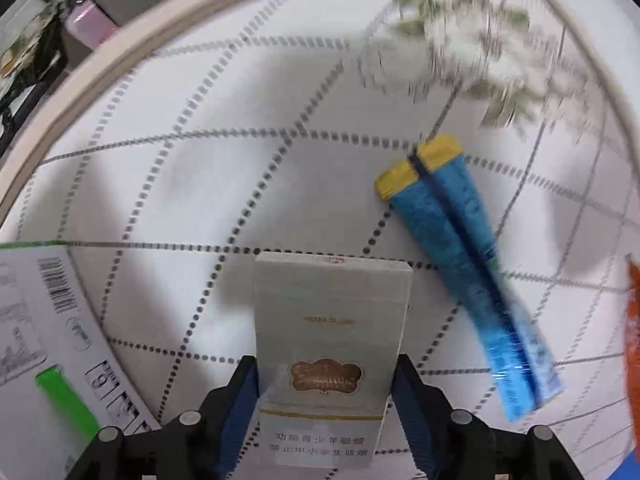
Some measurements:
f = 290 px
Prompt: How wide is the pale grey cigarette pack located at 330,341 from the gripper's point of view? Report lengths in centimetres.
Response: 5.3 centimetres

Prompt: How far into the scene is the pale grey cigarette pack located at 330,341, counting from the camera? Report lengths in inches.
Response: 4.1 inches

